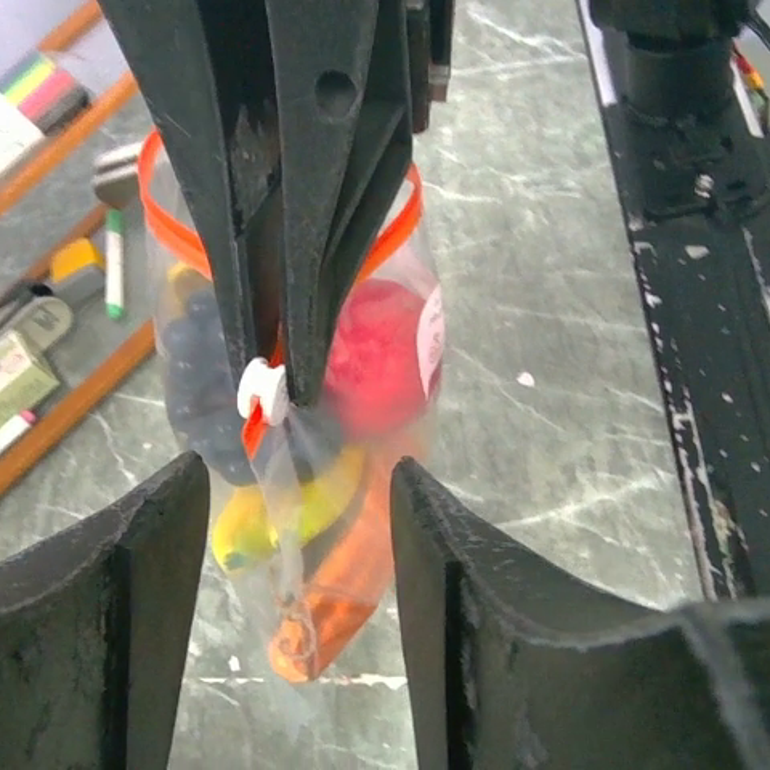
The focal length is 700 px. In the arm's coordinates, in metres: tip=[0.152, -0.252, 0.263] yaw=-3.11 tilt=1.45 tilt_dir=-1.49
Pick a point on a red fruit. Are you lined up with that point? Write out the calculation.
Red fruit: pixel (371, 384)
Going straight down, the gripper lands at: (507, 668)
Error right in the picture ≈ 0.003 m
Error up in the picture ≈ 0.044 m
Picture right, in the arm's axes = (cos(yaw), sin(yaw)) = (cos(-3.11), sin(-3.11)) = (-1.000, -0.032)
Picture up, in the arm's axes = (-sin(yaw), cos(yaw)) = (0.032, -1.000)
Move = error right · picture right + error up · picture up = 0.003 · (-1.000, -0.032) + 0.044 · (0.032, -1.000) = (-0.002, -0.044) m
Goal = tip + move = (0.152, -0.252) + (-0.002, -0.044) = (0.150, -0.296) m
Distance to move = √((-0.002)² + (-0.044)²) = 0.044 m
Lined up (within 0.02 m)? 0.044 ≥ 0.02, so no
